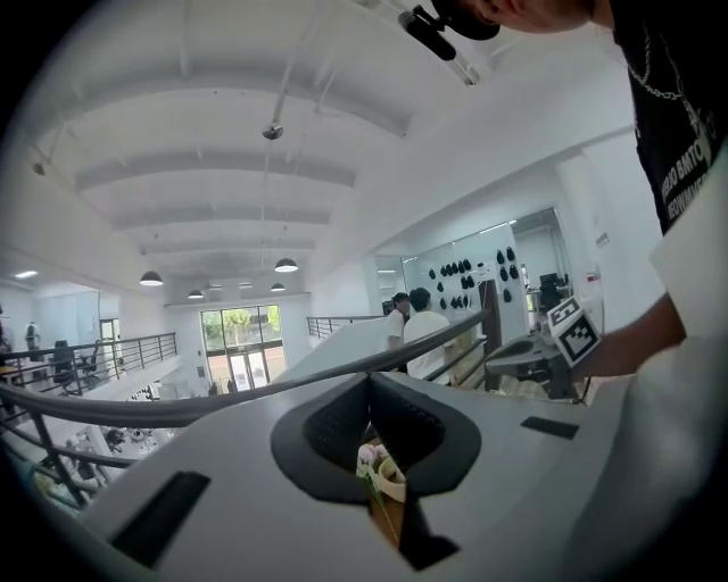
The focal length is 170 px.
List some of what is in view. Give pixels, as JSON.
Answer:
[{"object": "bowl", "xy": [387, 467]}]

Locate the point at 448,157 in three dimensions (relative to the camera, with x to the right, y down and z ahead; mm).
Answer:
(968, -1557, 1601)

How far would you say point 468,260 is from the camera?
3.310 metres

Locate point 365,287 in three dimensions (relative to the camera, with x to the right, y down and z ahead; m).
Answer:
(-0.002, -0.067, 3.587)

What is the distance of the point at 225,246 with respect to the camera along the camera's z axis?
3.976 metres

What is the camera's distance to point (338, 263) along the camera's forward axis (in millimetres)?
4160

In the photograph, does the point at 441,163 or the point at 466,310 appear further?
the point at 466,310

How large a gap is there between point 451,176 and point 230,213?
168.53 inches

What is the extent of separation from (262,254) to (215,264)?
1.894 m

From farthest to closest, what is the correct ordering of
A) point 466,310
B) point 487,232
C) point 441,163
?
1. point 466,310
2. point 487,232
3. point 441,163

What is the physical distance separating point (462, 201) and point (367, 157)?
6.402 feet

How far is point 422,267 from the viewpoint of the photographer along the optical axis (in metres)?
4.277

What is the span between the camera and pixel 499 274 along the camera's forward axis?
279.4 cm

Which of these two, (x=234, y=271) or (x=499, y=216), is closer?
(x=499, y=216)

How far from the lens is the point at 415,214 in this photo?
2134mm

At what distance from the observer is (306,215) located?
13.330ft

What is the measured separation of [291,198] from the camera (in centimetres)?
337.2

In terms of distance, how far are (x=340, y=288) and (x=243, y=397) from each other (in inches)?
160.23
